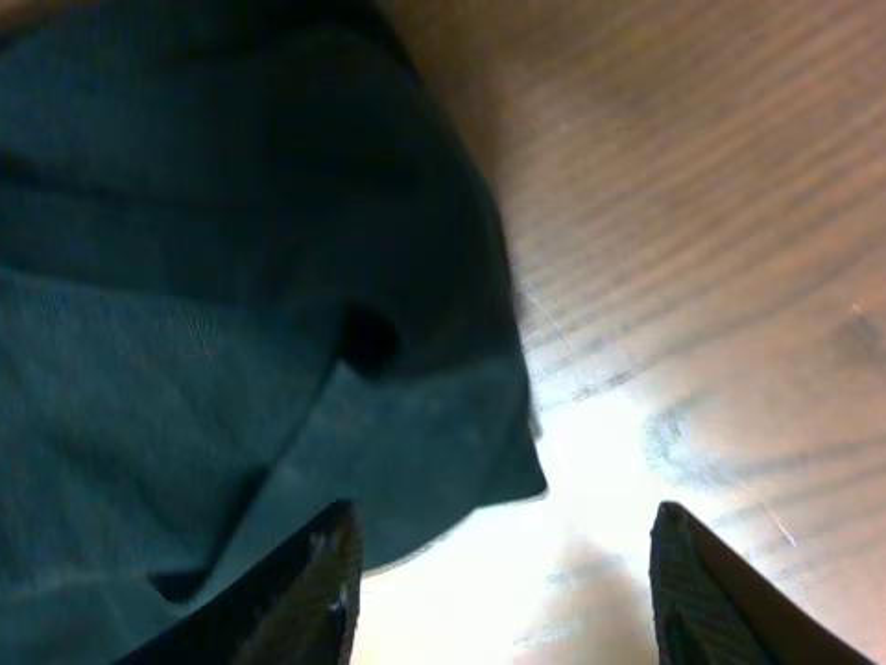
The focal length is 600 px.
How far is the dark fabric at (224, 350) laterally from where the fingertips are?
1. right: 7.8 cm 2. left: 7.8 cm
2

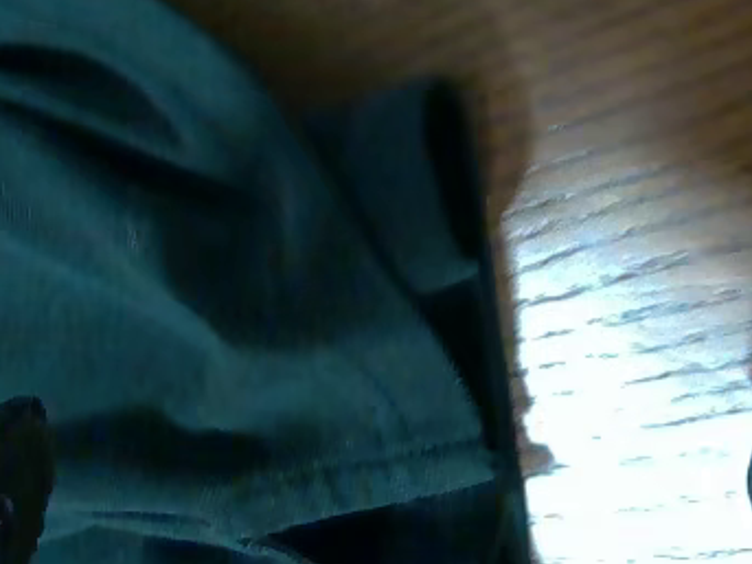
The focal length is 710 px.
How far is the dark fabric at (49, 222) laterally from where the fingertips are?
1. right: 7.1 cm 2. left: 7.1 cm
2

